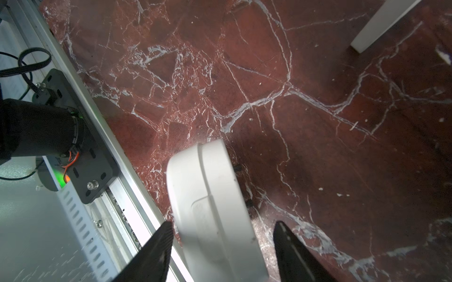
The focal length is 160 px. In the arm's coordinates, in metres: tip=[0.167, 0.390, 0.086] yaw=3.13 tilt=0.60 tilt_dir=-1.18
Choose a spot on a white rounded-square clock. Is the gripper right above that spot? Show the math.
White rounded-square clock: at (211, 195)
Where the gripper would land: (223, 229)
Error right in the picture ≈ -0.003 m
Error up in the picture ≈ 0.022 m
Picture right, in the arm's axes = (cos(yaw), sin(yaw)) = (cos(3.13), sin(3.13)) = (-1.000, 0.012)
Picture up, in the arm's axes = (-sin(yaw), cos(yaw)) = (-0.012, -1.000)
Move = error right * picture right + error up * picture up = -0.003 * (-1.000, 0.012) + 0.022 * (-0.012, -1.000) = (0.003, -0.022) m
Goal = tip + move = (0.167, 0.390) + (0.003, -0.022) = (0.170, 0.368) m
Length of the move = sqrt(0.003^2 + (-0.022)^2) = 0.022 m
Lined up (within 0.02 m)? 0.022 >= 0.02, so no
